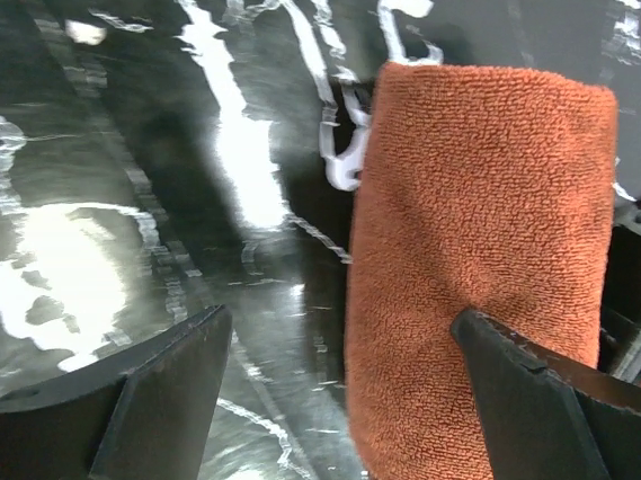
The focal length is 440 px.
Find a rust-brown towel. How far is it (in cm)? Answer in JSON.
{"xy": [482, 207], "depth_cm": 13.5}
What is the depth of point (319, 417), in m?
0.214
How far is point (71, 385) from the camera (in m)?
0.079
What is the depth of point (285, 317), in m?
0.192
